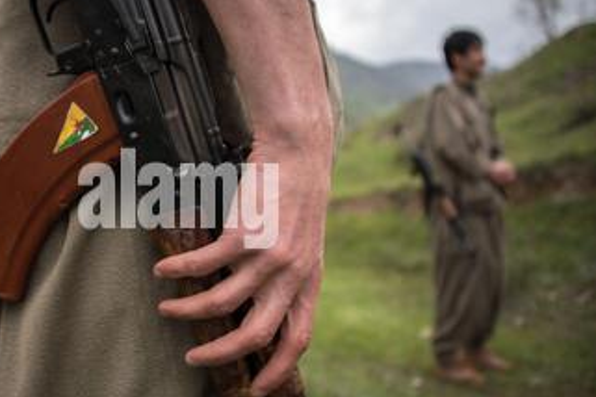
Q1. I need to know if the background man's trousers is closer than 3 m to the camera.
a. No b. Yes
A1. a. No

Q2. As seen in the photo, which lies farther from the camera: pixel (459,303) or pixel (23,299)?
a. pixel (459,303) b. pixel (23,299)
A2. a. pixel (459,303)

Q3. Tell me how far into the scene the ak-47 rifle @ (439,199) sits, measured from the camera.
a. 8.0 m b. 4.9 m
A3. b. 4.9 m

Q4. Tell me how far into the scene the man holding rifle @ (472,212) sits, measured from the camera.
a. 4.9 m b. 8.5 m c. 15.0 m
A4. a. 4.9 m

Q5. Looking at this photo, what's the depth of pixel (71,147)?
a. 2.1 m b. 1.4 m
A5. a. 2.1 m

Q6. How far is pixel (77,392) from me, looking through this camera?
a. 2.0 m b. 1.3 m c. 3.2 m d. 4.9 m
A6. a. 2.0 m

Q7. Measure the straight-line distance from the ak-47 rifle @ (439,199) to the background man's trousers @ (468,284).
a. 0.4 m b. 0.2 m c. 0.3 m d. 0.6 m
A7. a. 0.4 m

